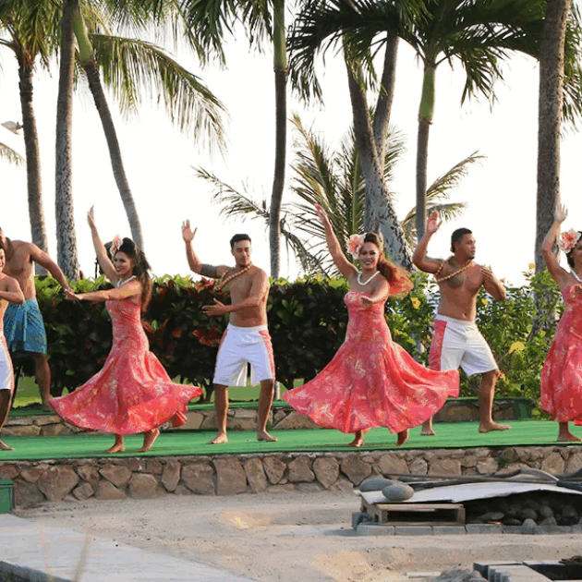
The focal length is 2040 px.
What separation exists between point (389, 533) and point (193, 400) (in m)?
10.6

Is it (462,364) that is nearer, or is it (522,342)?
(462,364)

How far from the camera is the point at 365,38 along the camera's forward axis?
2801 cm

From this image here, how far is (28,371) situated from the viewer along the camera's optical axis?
834 inches

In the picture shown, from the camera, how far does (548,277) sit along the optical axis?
2288 centimetres

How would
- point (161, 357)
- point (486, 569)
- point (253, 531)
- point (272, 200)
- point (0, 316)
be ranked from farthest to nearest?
1. point (272, 200)
2. point (161, 357)
3. point (0, 316)
4. point (253, 531)
5. point (486, 569)

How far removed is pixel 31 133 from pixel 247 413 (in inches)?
788

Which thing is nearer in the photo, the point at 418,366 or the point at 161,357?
the point at 418,366

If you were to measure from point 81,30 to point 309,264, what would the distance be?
823 inches

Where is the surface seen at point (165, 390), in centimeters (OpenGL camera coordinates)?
(-96, -77, -1571)

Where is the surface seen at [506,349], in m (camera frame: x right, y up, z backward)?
(2.41, -0.66, -22.76)

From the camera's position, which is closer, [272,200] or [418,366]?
[418,366]

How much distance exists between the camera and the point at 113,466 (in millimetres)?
15069

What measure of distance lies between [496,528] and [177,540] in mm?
2105

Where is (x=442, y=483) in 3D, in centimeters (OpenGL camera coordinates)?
(103, -131, -1383)

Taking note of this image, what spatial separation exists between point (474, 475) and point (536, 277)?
7.56 meters

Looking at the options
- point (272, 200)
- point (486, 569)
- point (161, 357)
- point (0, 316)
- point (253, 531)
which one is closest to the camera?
point (486, 569)

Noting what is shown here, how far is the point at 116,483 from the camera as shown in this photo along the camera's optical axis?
49.4 ft

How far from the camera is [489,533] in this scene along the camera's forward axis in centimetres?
1242

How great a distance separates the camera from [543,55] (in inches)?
1026

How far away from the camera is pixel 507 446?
15.9m

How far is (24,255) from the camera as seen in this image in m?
18.4

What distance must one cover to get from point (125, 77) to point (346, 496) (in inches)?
823
